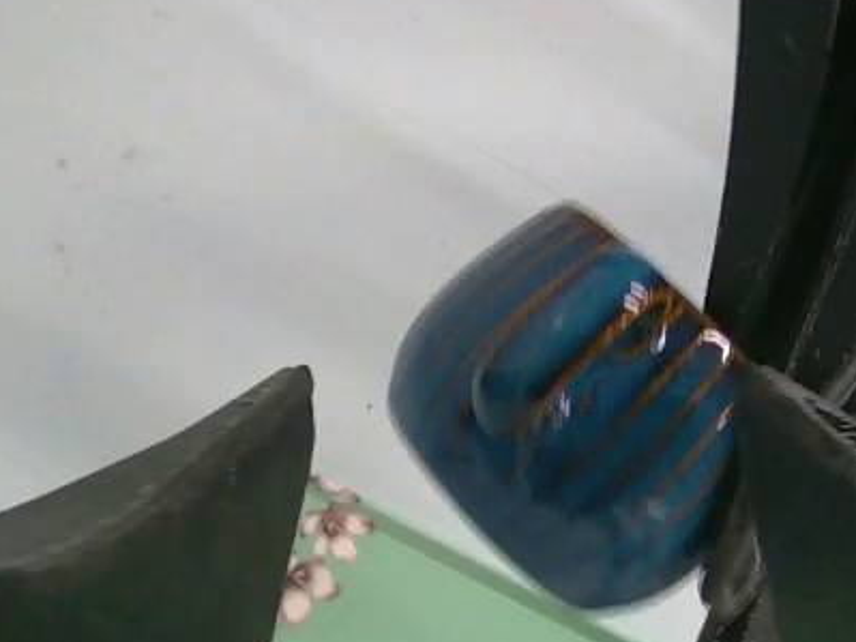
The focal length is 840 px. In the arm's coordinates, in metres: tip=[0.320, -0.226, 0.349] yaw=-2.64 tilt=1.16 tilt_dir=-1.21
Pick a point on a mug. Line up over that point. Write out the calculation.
Mug: pixel (571, 430)
Spot straight below the gripper: (524, 385)
Error right in the picture: about 0.008 m
Error up in the picture: about -0.008 m
Picture right, in the arm's axes = (cos(yaw), sin(yaw)) = (cos(-2.64), sin(-2.64)) = (-0.877, -0.481)
Picture up, in the arm's axes = (-sin(yaw), cos(yaw)) = (0.481, -0.877)
Move = error right * picture right + error up * picture up = 0.008 * (-0.877, -0.481) + (-0.008) * (0.481, -0.877) = (-0.011, 0.003) m
Target = tip + move = (0.320, -0.226) + (-0.011, 0.003) = (0.309, -0.223) m
Distance to move = sqrt((-0.011)^2 + 0.003^2) = 0.011 m
Lined up before moving (within 0.02 m)? 0.011 < 0.02, so yes
